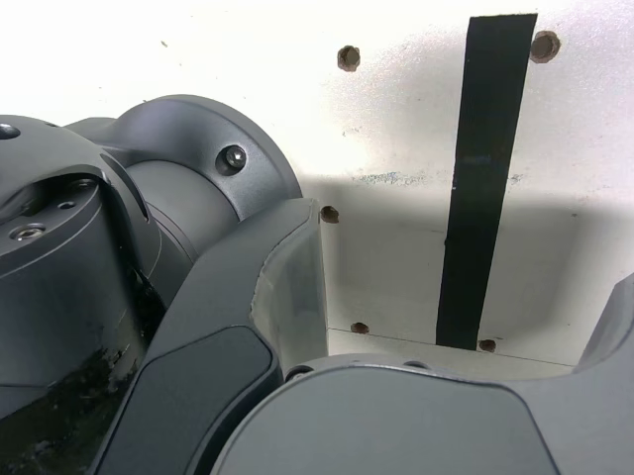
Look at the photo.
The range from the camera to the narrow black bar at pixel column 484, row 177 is 151 millimetres.
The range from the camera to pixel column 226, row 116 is 160 millimetres.
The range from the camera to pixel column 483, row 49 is 129 millimetres.
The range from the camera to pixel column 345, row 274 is 195 millimetres.
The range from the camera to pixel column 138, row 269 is 111 millimetres.
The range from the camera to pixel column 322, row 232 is 186 millimetres.
